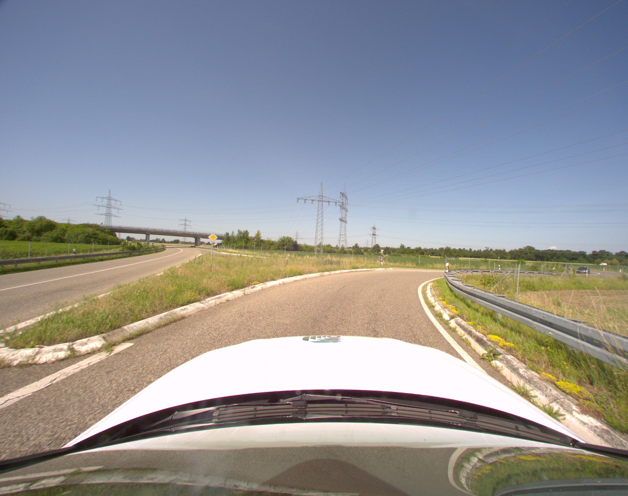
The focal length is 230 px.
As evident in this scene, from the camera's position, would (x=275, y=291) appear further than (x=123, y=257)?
No

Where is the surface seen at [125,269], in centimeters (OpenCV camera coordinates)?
(-1339, 156, 1628)

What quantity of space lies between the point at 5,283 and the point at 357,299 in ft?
50.5

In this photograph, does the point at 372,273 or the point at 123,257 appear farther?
the point at 123,257

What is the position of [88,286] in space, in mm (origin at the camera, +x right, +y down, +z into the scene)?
(-9107, 1547, 9291)

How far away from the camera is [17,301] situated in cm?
672

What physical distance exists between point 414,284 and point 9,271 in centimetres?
2335

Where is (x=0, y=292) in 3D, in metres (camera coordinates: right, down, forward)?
(-11.17, 1.59, 8.25)

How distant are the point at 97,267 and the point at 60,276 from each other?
6.97m

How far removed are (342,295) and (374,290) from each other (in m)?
2.25

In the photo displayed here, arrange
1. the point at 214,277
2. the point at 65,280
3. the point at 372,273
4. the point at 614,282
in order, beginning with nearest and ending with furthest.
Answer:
the point at 214,277
the point at 65,280
the point at 372,273
the point at 614,282

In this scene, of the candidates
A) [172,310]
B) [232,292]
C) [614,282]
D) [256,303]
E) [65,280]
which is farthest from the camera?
[614,282]

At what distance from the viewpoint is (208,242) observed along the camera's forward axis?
2049 centimetres

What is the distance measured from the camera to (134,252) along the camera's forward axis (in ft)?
120

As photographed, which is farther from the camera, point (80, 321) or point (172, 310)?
point (172, 310)

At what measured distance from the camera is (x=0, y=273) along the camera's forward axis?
13.5 m

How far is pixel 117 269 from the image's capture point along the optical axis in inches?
633

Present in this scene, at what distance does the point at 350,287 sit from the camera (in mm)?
9685

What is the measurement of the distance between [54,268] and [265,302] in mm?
20986

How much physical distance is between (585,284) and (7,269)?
4928 centimetres

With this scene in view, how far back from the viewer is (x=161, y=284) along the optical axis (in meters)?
6.78

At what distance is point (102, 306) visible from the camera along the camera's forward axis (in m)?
4.78

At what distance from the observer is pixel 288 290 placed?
27.0 ft
